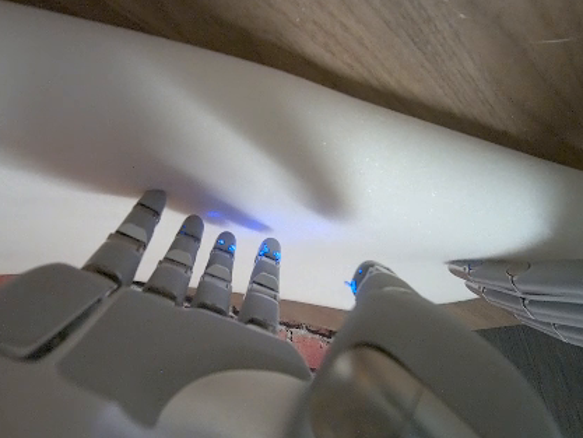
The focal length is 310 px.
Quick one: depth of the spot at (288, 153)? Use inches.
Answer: 6.3
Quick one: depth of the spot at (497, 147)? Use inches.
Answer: 7.9
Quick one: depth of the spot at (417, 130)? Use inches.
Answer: 6.9
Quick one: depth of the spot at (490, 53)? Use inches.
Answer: 6.5
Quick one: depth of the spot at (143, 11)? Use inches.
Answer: 4.9
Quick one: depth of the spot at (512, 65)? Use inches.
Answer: 6.8
